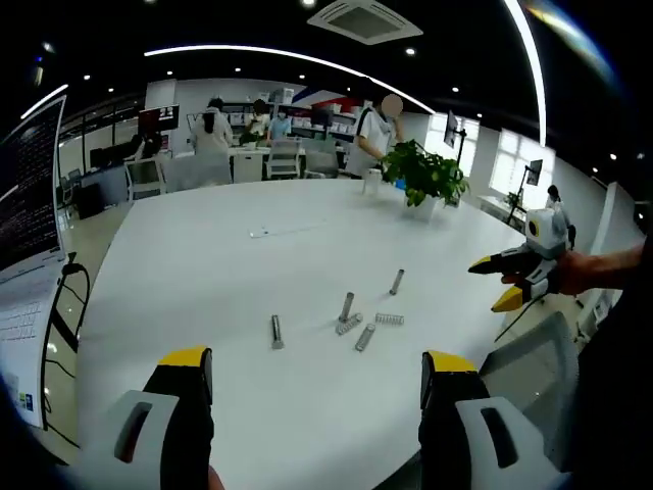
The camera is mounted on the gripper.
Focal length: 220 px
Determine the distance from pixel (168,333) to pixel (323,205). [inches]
Approx. 28.0in
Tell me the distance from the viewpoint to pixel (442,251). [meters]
Approx. 0.638m
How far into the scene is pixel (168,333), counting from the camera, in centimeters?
Approx. 26.3cm
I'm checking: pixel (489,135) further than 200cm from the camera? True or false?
True
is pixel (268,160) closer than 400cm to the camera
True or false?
True
